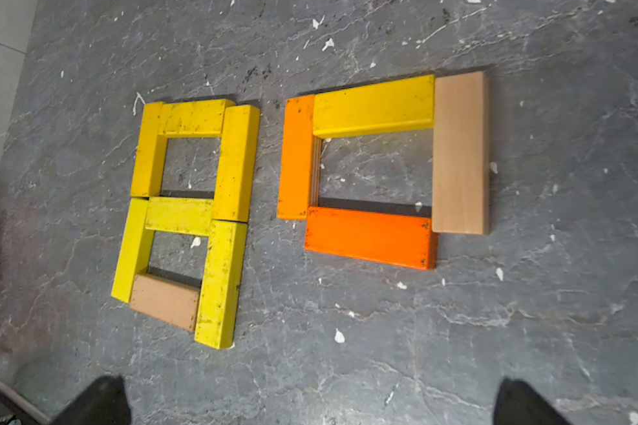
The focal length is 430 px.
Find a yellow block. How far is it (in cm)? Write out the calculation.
Pixel: (379, 108)
Edges: (371, 84), (376, 133)
Size in the image = sqrt((376 - 371)^2 + (133 - 84)^2) = 49 px
Actual size: about 3.2 cm
Depth = focal length * actual size / size in the image = 430 * 3.2 / 49 = 28.1 cm
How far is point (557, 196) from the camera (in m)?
0.236
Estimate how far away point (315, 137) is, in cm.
32.2
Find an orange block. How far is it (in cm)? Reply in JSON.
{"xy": [379, 238], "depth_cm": 27.5}
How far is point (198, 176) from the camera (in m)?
0.405
